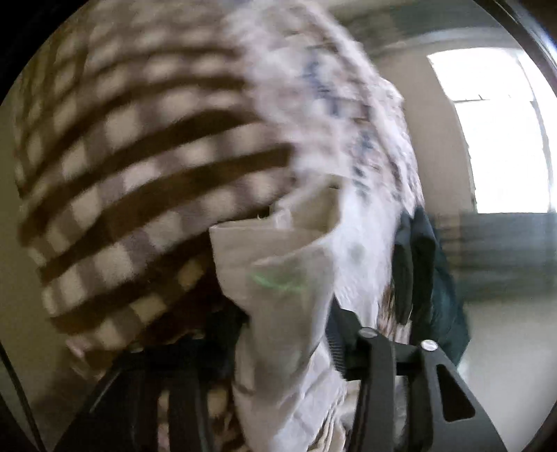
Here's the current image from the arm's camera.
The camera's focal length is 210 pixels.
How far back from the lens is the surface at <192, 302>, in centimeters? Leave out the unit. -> 11.5
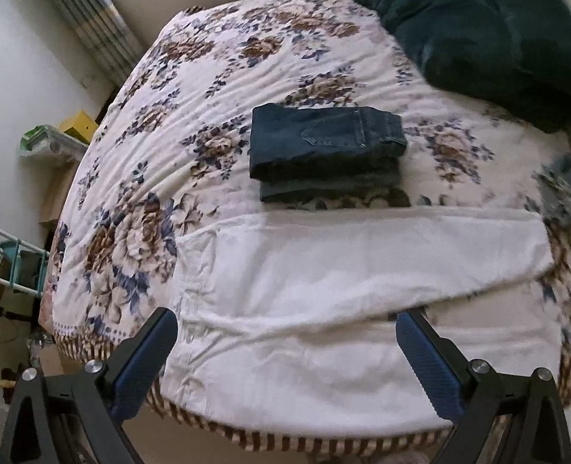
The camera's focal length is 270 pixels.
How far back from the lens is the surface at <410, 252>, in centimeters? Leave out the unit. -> 45.1
